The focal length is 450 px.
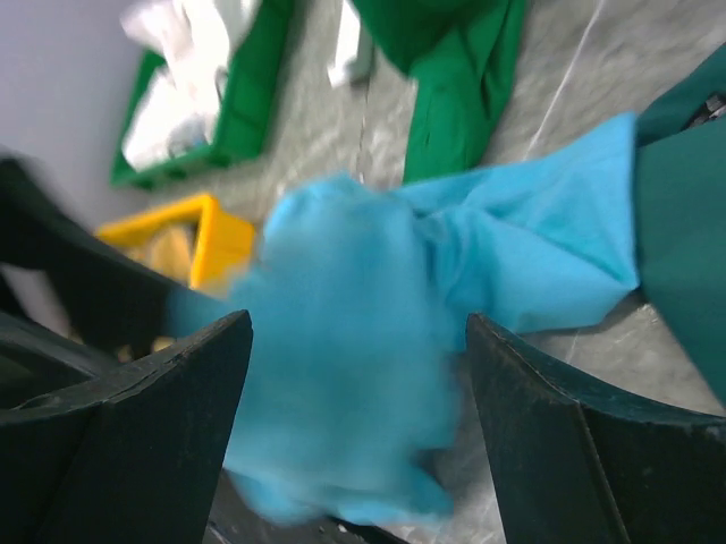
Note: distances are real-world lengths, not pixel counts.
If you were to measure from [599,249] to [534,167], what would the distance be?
2.71 inches

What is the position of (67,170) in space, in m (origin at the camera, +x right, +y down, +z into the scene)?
(-0.485, -0.158, 0.702)

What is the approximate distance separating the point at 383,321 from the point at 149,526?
0.146 meters

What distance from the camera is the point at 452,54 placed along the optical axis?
0.295m

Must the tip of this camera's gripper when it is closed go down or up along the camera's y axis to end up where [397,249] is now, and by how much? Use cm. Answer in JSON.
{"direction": "up", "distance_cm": 2.9}

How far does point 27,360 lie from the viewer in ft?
0.442

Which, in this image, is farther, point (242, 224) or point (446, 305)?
point (242, 224)

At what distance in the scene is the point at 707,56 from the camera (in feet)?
0.728

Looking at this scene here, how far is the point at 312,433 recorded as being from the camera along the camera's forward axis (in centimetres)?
19.9

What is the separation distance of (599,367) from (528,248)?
0.070 m

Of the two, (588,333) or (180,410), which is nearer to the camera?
(180,410)

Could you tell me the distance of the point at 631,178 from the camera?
206 mm

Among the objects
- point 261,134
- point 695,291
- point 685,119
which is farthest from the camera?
point 261,134

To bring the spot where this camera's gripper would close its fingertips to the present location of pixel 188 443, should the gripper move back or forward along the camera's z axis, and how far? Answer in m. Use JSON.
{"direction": "back", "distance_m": 0.048}

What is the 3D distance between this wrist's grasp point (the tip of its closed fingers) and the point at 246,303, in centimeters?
6.5

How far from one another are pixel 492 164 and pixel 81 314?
9.84 inches

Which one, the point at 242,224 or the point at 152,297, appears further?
the point at 242,224

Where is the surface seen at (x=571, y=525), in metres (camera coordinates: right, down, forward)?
(0.033, 0.043, 0.074)

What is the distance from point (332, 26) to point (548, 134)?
30.3cm

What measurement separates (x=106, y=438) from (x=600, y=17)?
0.320 metres

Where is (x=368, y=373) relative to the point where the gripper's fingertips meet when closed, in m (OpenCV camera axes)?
(0.003, 0.031, 0.065)

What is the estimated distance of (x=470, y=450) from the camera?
0.860 ft

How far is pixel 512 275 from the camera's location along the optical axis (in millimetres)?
238

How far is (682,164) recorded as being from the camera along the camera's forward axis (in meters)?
0.196

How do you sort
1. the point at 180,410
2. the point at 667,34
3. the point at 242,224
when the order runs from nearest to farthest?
the point at 180,410, the point at 667,34, the point at 242,224

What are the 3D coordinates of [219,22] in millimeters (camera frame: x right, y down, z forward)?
(-159, -259, 461)

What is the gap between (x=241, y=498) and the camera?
0.397m
